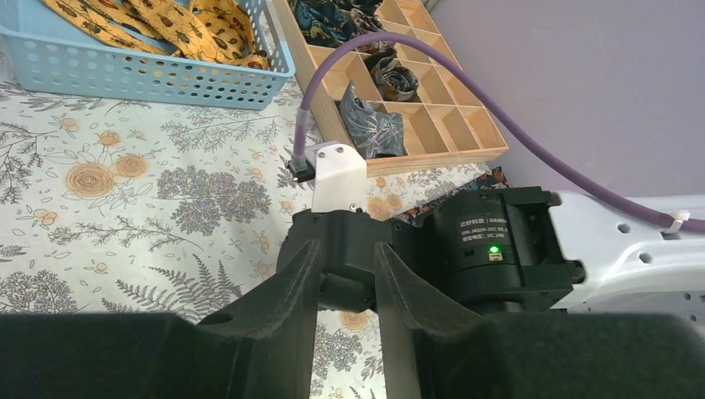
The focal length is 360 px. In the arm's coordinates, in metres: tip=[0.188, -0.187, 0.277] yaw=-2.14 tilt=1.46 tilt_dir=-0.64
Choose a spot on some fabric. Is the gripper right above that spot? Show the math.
Fabric: pixel (375, 128)
Where the gripper would land: (208, 350)
Offset right in the picture ≈ 0.145 m
Offset up in the picture ≈ 0.292 m
Picture right, in the arm's axes = (cos(yaw), sin(yaw)) = (cos(-2.14), sin(-2.14)) = (-0.539, -0.842)
Picture up, in the arm's axes = (-sin(yaw), cos(yaw)) = (0.842, -0.539)
Move = offset right × picture right + offset up × picture up = 0.145 × (-0.539, -0.842) + 0.292 × (0.842, -0.539) = (0.168, -0.279) m
Target = tip + move = (0.188, -0.187) + (0.168, -0.279) = (0.356, -0.466) m
Length of the move = √(0.168² + (-0.279)²) = 0.326 m
Lined up (within 0.02 m)? 0.326 ≥ 0.02, so no
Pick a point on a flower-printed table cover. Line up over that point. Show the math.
Flower-printed table cover: pixel (153, 199)
Where the gripper would land: (208, 350)
Offset right in the picture ≈ -0.089 m
Offset up in the picture ≈ 0.145 m
Picture right, in the arm's axes = (cos(yaw), sin(yaw)) = (cos(-2.14), sin(-2.14)) = (-0.539, -0.842)
Picture up, in the arm's axes = (-sin(yaw), cos(yaw)) = (0.842, -0.539)
Move = offset right × picture right + offset up × picture up = -0.089 × (-0.539, -0.842) + 0.145 × (0.842, -0.539) = (0.170, -0.003) m
Target = tip + move = (0.188, -0.187) + (0.170, -0.003) = (0.358, -0.190) m
Length of the move = √(0.170² + (-0.003)²) = 0.170 m
Lined up to begin with (within 0.02 m)? 0.170 ≥ 0.02, so no
